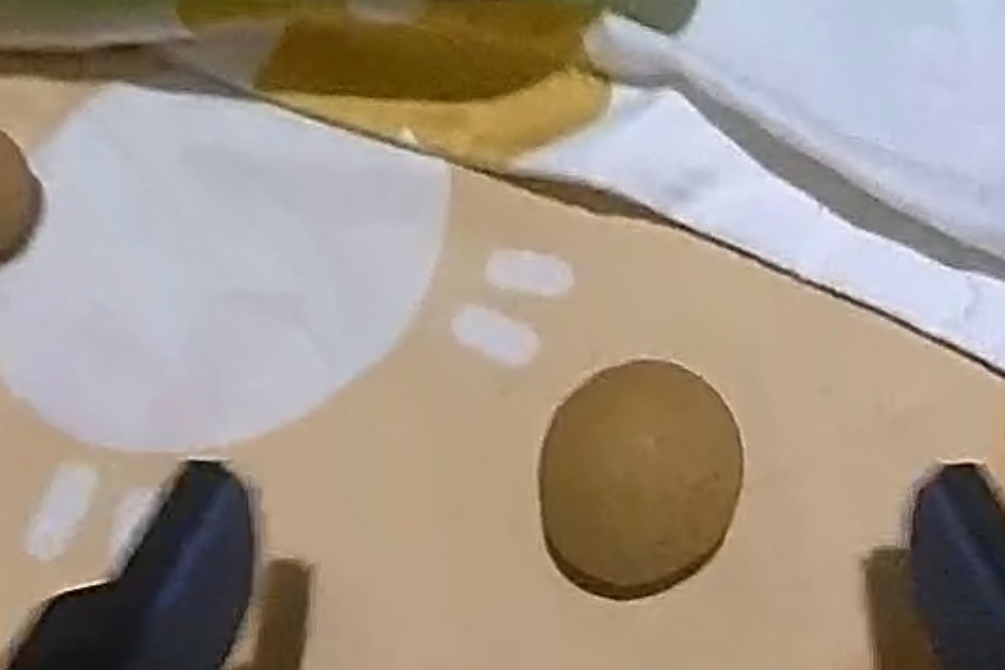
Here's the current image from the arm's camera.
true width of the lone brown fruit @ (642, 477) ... 2.5 cm
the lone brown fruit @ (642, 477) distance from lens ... 13.0 cm
